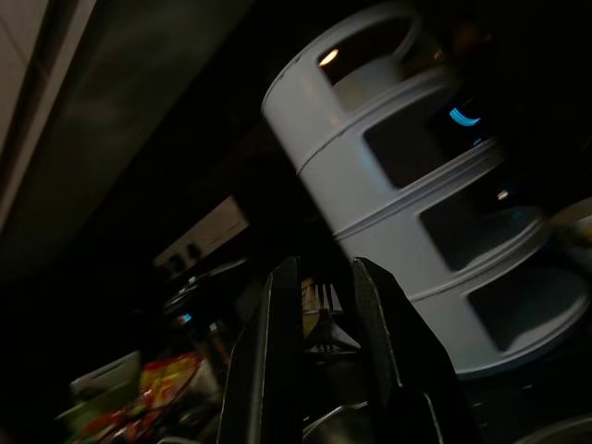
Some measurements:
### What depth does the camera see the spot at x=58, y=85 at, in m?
Roughly 0.489 m

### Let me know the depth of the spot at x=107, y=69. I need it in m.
Roughly 0.512 m

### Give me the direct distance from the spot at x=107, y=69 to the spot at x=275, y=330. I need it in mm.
Roughly 555 mm

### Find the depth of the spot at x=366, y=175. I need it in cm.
Roughly 43.1 cm

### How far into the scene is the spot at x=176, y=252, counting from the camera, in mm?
Roughly 970 mm

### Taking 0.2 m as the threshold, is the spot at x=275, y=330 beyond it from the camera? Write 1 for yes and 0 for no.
0

